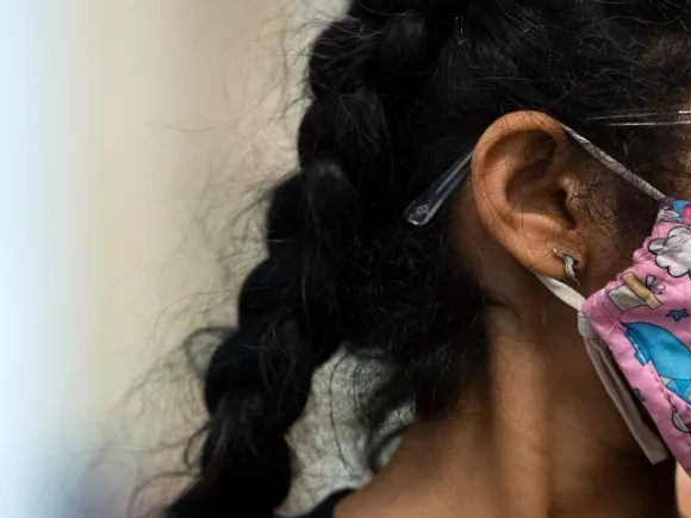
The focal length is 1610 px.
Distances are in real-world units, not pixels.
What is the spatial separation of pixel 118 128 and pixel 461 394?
10.2 feet

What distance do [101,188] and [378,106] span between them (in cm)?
302

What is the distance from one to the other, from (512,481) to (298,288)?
0.24 metres

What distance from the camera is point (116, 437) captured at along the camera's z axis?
198cm

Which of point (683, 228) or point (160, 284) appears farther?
point (160, 284)

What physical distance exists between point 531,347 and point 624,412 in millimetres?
90

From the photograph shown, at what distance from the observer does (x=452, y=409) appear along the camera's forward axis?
1.31 m

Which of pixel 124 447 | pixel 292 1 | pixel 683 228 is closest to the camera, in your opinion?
pixel 683 228

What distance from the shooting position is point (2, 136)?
3913 mm

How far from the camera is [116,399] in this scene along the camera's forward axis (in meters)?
4.13

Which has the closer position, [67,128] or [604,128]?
[604,128]

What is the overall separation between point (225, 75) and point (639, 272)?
245cm

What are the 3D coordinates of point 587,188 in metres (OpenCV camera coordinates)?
(0.19, -0.05, 1.23)

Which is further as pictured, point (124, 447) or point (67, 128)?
point (67, 128)

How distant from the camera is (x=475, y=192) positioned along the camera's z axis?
124 cm

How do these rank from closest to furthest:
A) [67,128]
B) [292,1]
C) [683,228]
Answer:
[683,228]
[292,1]
[67,128]

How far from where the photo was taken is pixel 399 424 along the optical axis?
1.37 m

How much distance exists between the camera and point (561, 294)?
48.9 inches

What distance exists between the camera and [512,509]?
1268 millimetres

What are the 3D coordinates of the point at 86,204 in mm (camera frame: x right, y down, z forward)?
(-670, -142, 4165)

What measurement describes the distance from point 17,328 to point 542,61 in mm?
2912

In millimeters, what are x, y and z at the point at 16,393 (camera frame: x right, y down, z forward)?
(-797, 325, 3910)

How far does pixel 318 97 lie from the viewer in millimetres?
1362
